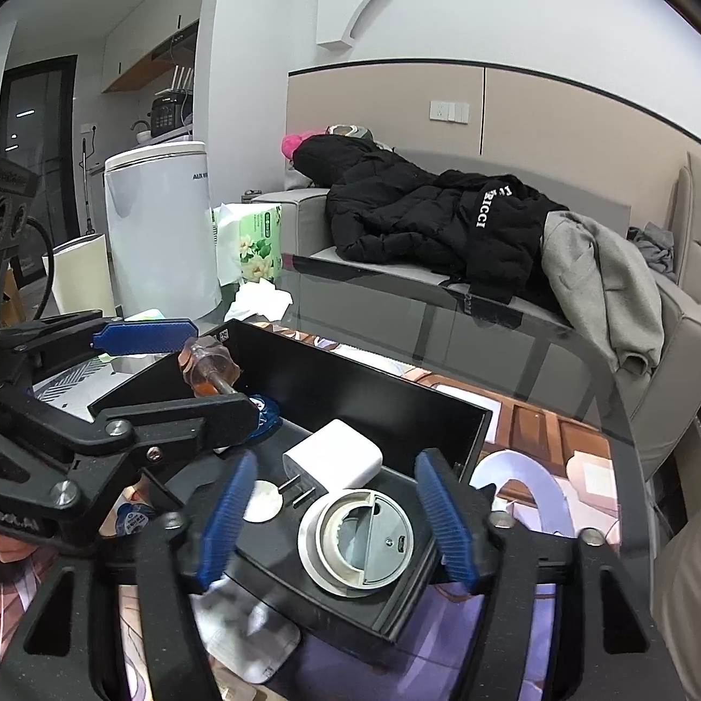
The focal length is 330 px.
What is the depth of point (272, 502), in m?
0.182
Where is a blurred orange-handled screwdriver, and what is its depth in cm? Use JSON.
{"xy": [208, 366], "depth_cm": 13.8}
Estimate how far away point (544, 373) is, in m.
0.315
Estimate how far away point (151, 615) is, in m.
0.043
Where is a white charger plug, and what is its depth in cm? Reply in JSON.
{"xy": [335, 459], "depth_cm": 18.3}
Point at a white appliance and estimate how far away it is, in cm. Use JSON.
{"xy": [159, 226], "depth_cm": 30.5}
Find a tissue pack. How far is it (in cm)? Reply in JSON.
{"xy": [259, 242], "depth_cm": 43.7}
